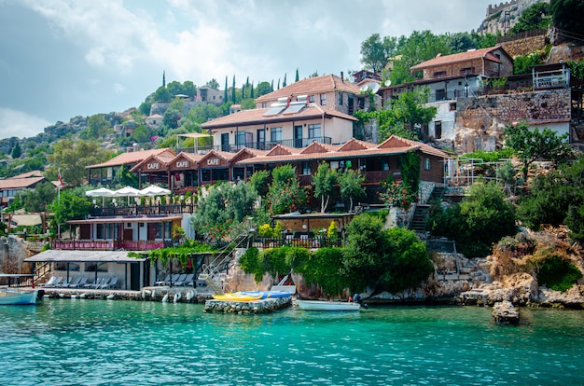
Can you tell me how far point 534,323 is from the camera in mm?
29141

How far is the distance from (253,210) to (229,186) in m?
2.53

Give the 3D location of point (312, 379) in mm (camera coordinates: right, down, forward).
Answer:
(676, 6307, 20453)

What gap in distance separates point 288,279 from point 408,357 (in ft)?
48.2

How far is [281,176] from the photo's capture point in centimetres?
4375

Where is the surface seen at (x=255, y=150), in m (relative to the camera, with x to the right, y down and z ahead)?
(-3.20, -3.69, 52.72)

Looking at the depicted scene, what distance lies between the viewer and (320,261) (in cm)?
3606

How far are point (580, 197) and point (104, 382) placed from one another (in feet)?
92.6

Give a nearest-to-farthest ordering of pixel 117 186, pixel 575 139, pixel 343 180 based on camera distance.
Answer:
1. pixel 343 180
2. pixel 575 139
3. pixel 117 186

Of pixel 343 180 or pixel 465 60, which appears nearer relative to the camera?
pixel 343 180

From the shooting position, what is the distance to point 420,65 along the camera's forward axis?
63375 millimetres

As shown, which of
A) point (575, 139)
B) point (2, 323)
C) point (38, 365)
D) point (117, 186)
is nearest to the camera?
point (38, 365)

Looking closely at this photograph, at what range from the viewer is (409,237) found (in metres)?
35.4

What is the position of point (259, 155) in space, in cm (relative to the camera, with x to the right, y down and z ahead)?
(-267, -314, 5038)

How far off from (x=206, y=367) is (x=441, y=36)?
221 feet

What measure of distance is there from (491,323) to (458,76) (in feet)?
110

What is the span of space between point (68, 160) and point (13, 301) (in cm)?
3425

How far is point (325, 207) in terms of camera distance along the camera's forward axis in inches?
1660

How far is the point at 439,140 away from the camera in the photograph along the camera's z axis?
181ft

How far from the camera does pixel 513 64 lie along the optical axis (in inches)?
2539

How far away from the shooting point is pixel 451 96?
58.0 m

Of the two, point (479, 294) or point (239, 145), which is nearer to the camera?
point (479, 294)

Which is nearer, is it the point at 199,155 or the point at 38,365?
the point at 38,365
